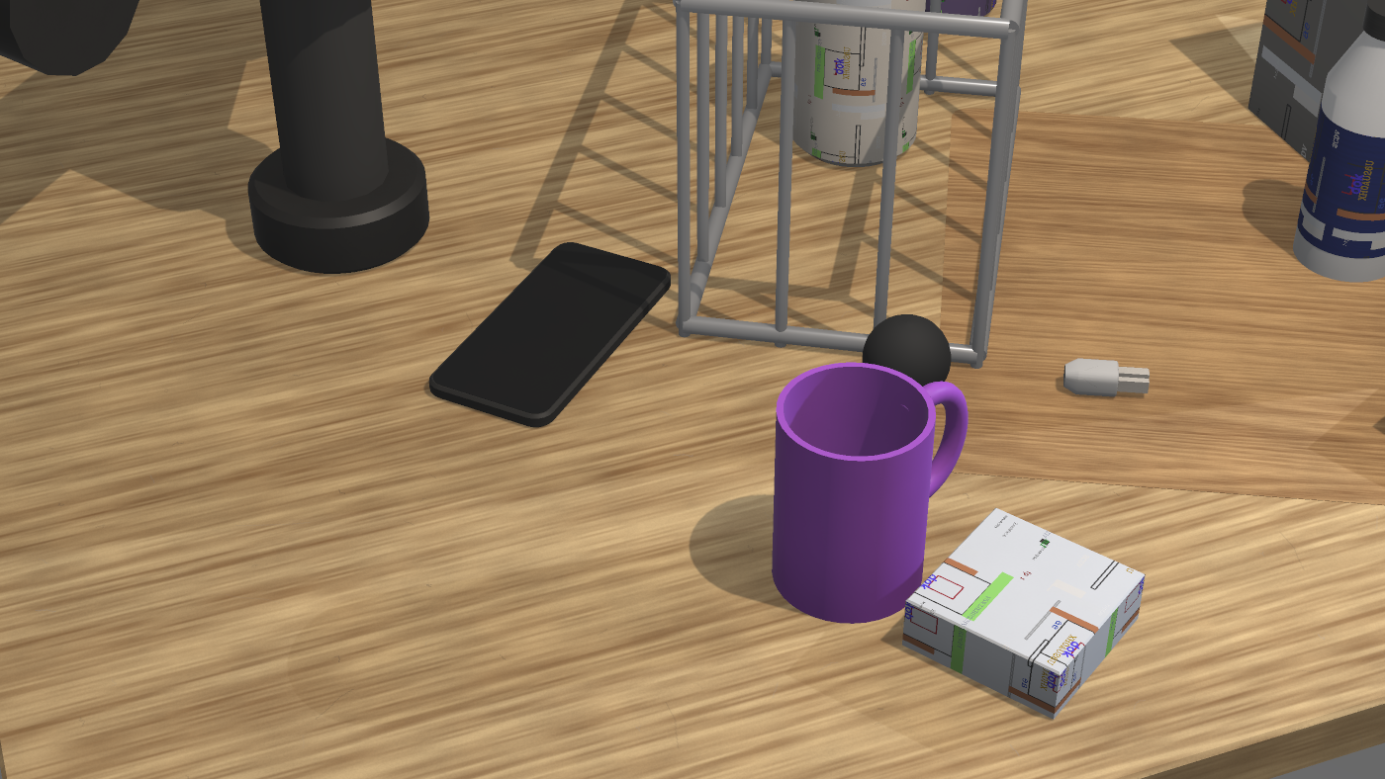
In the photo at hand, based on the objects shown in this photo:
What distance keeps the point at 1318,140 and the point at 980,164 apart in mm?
196

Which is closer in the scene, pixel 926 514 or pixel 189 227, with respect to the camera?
pixel 926 514

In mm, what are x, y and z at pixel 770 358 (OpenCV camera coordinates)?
(39, -16, 1091)

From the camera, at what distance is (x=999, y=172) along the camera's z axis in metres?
1.01

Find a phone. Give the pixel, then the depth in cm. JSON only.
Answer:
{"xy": [550, 334], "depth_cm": 109.3}

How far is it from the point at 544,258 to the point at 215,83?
0.29 meters

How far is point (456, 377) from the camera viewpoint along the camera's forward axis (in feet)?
3.50

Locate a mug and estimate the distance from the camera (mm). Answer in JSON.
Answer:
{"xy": [854, 502], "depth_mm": 898}

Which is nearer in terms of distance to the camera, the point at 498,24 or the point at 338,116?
the point at 338,116

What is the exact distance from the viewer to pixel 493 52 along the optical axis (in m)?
1.34

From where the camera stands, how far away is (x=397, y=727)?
893 mm

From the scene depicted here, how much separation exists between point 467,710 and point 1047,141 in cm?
53.7

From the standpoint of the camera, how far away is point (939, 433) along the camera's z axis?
1043 mm

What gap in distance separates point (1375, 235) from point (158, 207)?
25.61 inches

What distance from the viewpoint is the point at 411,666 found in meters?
0.92

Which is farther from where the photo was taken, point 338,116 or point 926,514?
point 338,116

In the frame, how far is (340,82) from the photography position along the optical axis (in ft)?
3.61

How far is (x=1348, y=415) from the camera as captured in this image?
1.05 meters

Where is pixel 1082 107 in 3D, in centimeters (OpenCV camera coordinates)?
(23.0, -16.6, 128.5)
